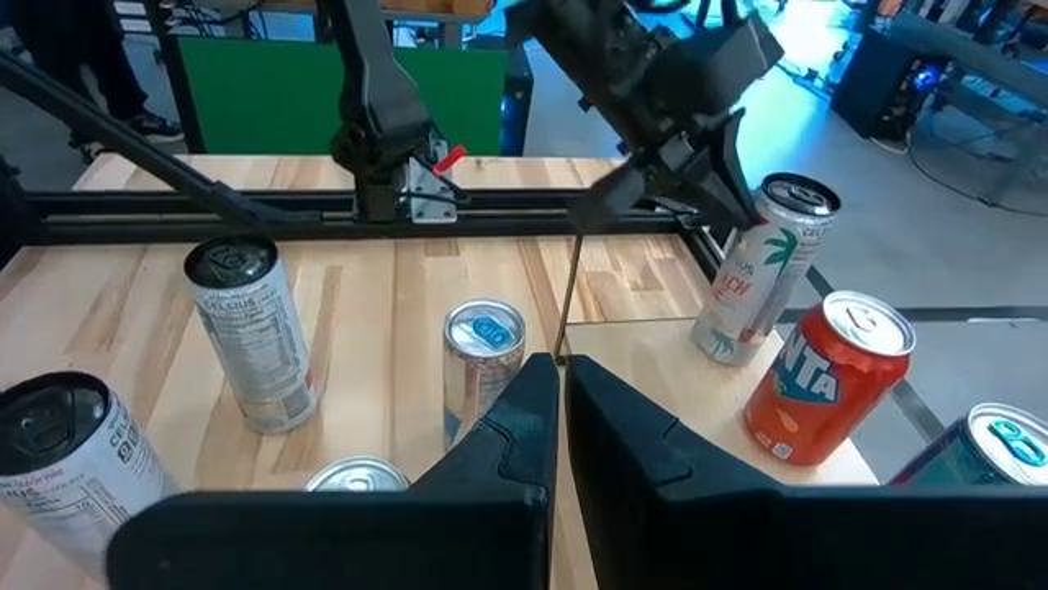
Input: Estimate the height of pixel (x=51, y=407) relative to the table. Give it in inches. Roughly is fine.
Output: Approximately 6 inches
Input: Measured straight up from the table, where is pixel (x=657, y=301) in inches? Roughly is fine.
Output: Approximately 0 inches
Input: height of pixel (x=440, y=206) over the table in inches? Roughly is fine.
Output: Approximately 1 inch
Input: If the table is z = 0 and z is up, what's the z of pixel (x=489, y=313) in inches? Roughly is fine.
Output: Approximately 5 inches
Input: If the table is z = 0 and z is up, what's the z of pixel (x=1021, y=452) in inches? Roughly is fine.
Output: Approximately 7 inches
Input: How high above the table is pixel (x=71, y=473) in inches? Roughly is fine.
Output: Approximately 6 inches
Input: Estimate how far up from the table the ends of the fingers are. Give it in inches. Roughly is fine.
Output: Approximately 12 inches
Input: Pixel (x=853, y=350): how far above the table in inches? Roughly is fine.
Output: Approximately 6 inches
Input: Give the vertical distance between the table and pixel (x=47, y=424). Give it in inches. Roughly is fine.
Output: Approximately 6 inches
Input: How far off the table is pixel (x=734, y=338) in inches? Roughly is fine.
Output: Approximately 3 inches
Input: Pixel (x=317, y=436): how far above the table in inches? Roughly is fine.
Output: Approximately 0 inches
